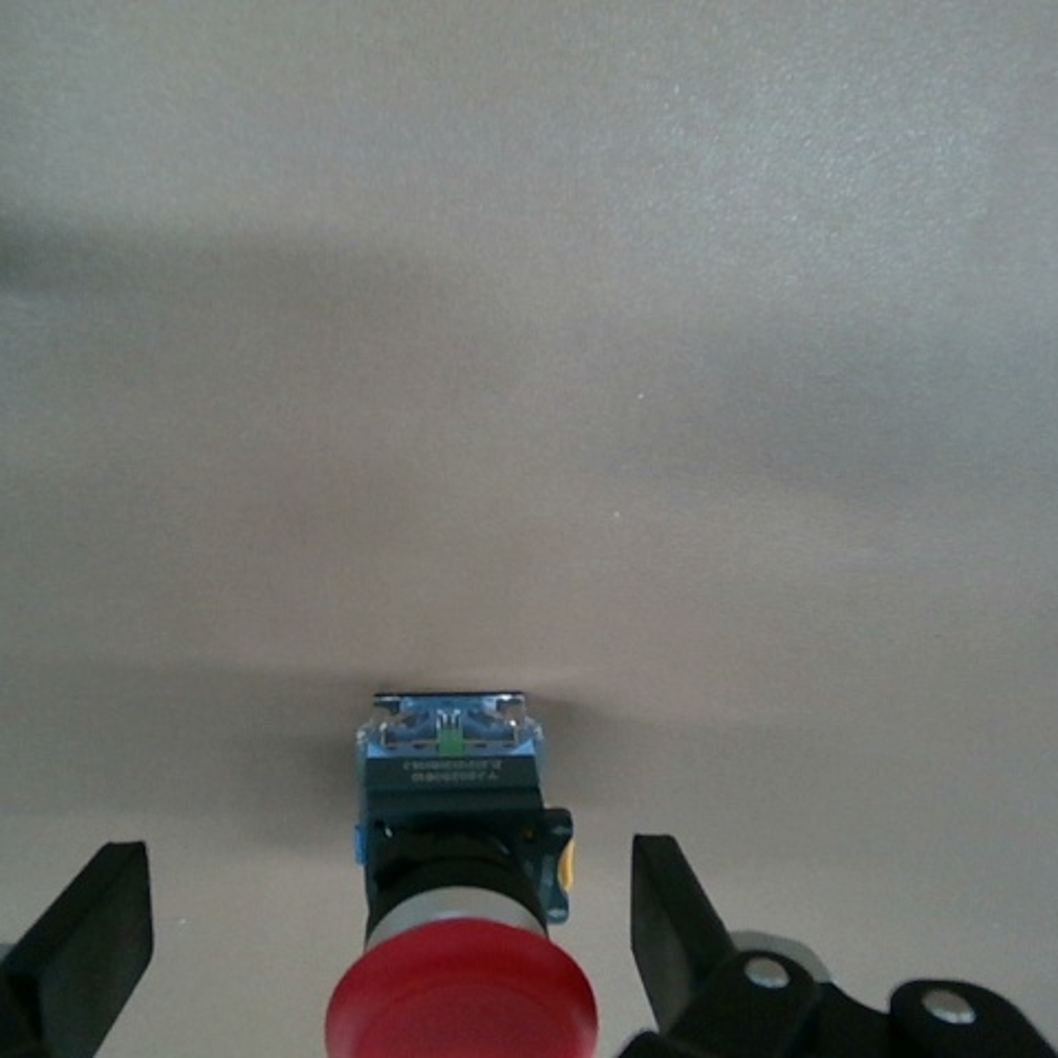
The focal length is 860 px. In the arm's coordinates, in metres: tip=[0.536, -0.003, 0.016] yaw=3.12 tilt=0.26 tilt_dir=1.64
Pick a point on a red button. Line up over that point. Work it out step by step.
Red button: pixel (461, 1003)
Going straight down, the gripper lands at: (394, 861)
Offset right in the picture ≈ 0.012 m
Offset up in the picture ≈ 0.010 m (as if seen from straight overhead; perspective puts the point's pixel below the landing spot)
Picture right, in the arm's axes = (cos(yaw), sin(yaw)) = (cos(3.12), sin(3.12)) = (-1.000, 0.022)
Picture up, in the arm's axes = (-sin(yaw), cos(yaw)) = (-0.022, -1.000)
Move = offset right * picture right + offset up * picture up = 0.012 * (-1.000, 0.022) + 0.010 * (-0.022, -1.000) = (-0.012, -0.010) m
New position = tip + move = (0.536, -0.003) + (-0.012, -0.010) = (0.524, -0.013) m
Length of the move = sqrt((-0.012)^2 + (-0.010)^2) = 0.016 m
Lined up already (within 0.02 m)? 0.016 < 0.02, so yes
